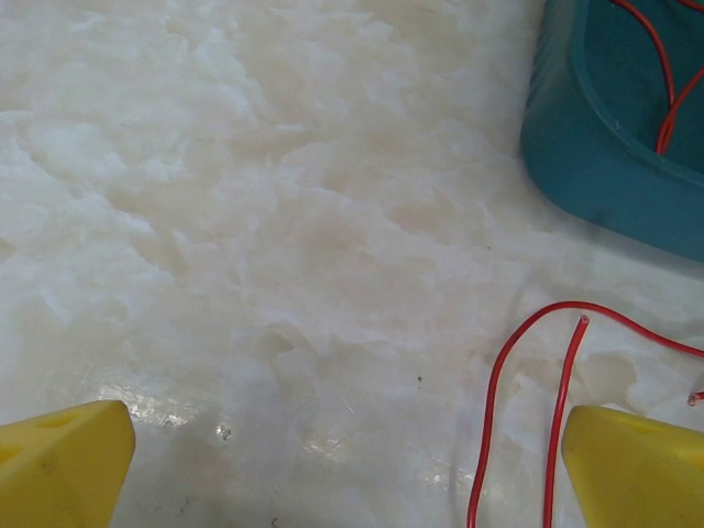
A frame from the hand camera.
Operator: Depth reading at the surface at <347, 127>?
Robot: Somewhere near 8.7 inches.
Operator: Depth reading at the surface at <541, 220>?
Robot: Somewhere near 8.7 inches.
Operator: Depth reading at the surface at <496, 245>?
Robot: Somewhere near 8.4 inches.
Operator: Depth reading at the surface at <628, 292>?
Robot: Somewhere near 8.5 inches.
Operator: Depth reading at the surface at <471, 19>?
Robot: Somewhere near 10.3 inches.
